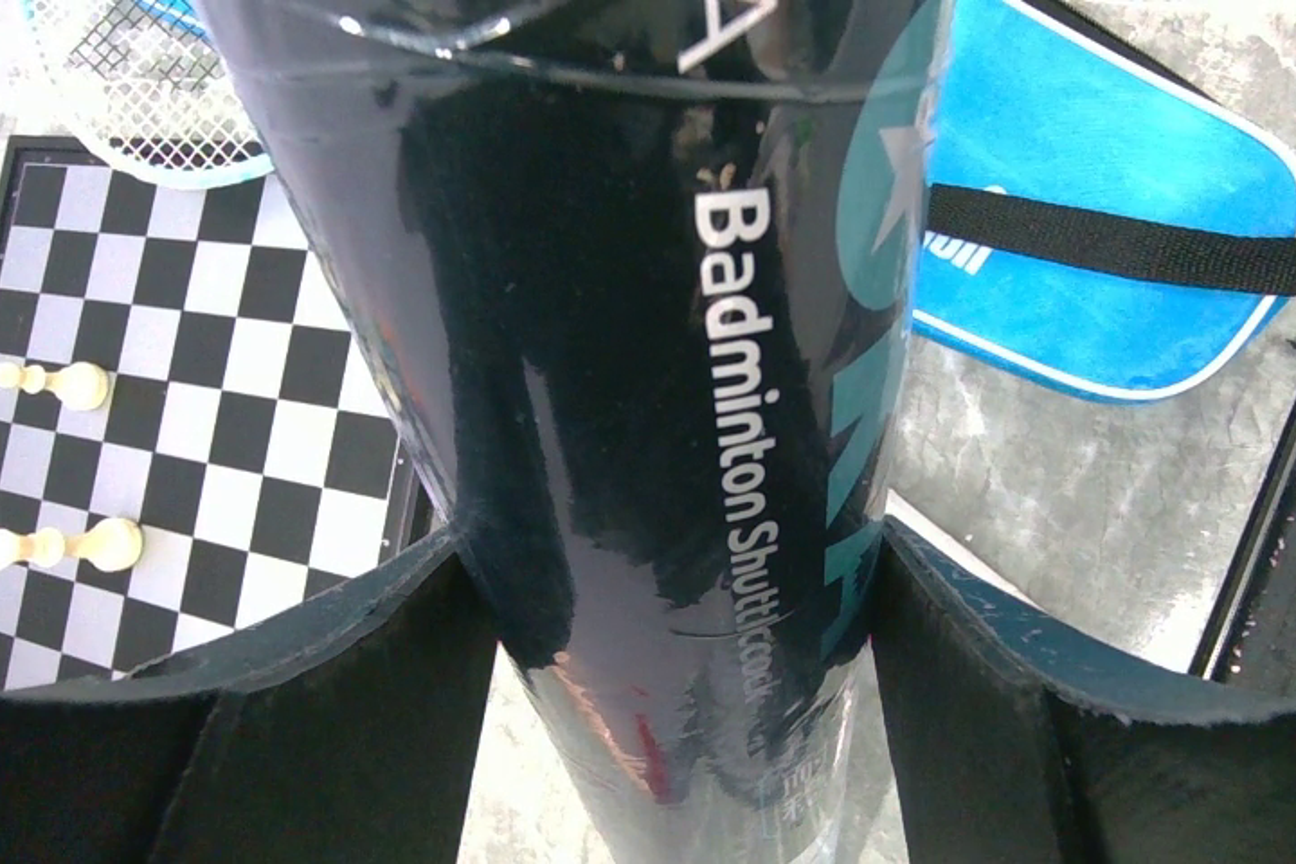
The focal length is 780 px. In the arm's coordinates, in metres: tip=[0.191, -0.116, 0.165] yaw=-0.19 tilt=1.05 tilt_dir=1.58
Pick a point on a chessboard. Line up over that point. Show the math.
Chessboard: pixel (155, 283)
Spot straight below the gripper: (691, 527)
Offset right in the image ≈ -0.340 m
Offset up in the image ≈ 0.120 m
Image right, in the arm's axes = (cos(yaw), sin(yaw)) = (cos(-0.19), sin(-0.19)) = (0.982, -0.189)
Image up, in the arm's axes = (-sin(yaw), cos(yaw)) = (0.189, 0.982)
Move = offset right × image right + offset up × image up = -0.340 × (0.982, -0.189) + 0.120 × (0.189, 0.982) = (-0.311, 0.182) m
New position = tip + move = (0.191, -0.116) + (-0.311, 0.182) = (-0.120, 0.066) m
Distance to move = √((-0.311)² + 0.182²) = 0.360 m
Already lined up (within 0.02 m)? 0.360 ≥ 0.02, so no
